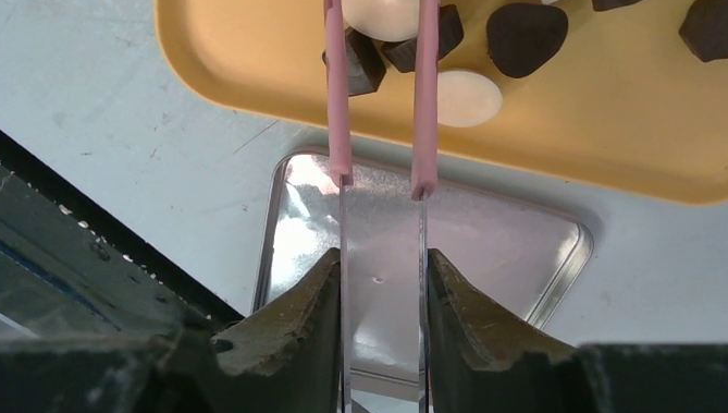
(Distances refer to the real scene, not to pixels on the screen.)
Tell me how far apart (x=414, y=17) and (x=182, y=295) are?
242mm

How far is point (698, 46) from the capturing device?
0.192 meters

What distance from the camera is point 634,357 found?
0.107ft

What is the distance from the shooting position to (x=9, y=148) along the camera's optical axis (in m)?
0.275

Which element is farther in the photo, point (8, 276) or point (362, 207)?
point (8, 276)

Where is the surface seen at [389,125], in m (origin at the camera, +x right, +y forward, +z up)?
(0.013, 0.236, 0.041)

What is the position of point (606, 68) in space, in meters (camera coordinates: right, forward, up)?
(0.115, 0.214, 0.065)

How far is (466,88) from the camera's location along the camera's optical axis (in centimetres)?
21.1

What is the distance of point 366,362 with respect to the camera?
1.141 ft

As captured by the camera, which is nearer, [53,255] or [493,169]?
[493,169]

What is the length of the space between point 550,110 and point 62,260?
315mm

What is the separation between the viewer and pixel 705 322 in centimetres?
30.1

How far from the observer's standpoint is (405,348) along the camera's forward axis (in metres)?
0.335

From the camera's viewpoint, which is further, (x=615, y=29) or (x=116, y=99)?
(x=116, y=99)

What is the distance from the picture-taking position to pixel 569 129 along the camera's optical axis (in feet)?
0.764

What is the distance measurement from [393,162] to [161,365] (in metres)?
0.225

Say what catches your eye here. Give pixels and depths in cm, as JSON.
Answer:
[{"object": "flat yellow tray", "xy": [236, 57], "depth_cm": 23.0}]

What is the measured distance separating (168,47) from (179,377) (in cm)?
21.4
